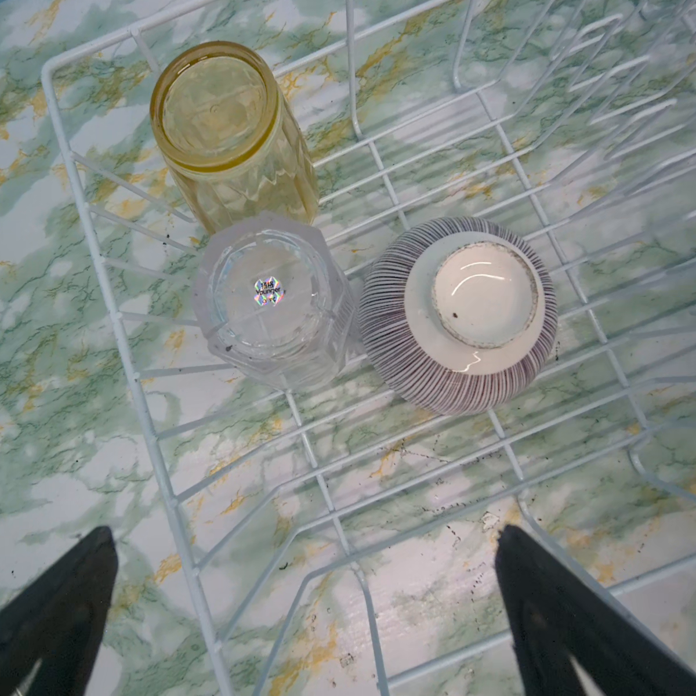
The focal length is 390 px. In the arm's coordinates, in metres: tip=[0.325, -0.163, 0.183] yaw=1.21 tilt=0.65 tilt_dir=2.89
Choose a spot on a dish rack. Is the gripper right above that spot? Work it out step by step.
Dish rack: at (624, 129)
Where the gripper would land: (320, 452)
Error right in the picture ≈ 0.219 m
Error up in the picture ≈ 0.209 m
Picture right, in the arm's axes = (cos(yaw), sin(yaw)) = (cos(1.21), sin(1.21)) = (0.353, 0.936)
Picture up, in the arm's axes = (-sin(yaw), cos(yaw)) = (-0.936, 0.353)
Move = error right × picture right + error up × picture up = 0.219 × (0.353, 0.936) + 0.209 × (-0.936, 0.353) = (-0.118, 0.279) m
New position = tip + move = (0.325, -0.163) + (-0.118, 0.279) = (0.207, 0.116) m
Length of the move = √((-0.118)² + 0.279²) = 0.303 m
Lined up (within 0.02 m)? 0.303 ≥ 0.02, so no
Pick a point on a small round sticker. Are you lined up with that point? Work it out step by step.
Small round sticker: at (269, 288)
Where the gripper would land: (320, 452)
Error right in the picture ≈ -0.018 m
Error up in the picture ≈ 0.078 m
Picture right, in the arm's axes = (cos(yaw), sin(yaw)) = (cos(1.21), sin(1.21)) = (0.353, 0.936)
Picture up, in the arm's axes = (-sin(yaw), cos(yaw)) = (-0.936, 0.353)
Move = error right × picture right + error up × picture up = -0.018 × (0.353, 0.936) + 0.078 × (-0.936, 0.353) = (-0.079, 0.011) m
New position = tip + move = (0.325, -0.163) + (-0.079, 0.011) = (0.246, -0.152) m
Length of the move = √((-0.079)² + 0.011²) = 0.080 m
Lined up (within 0.02 m)? 0.080 ≥ 0.02, so no
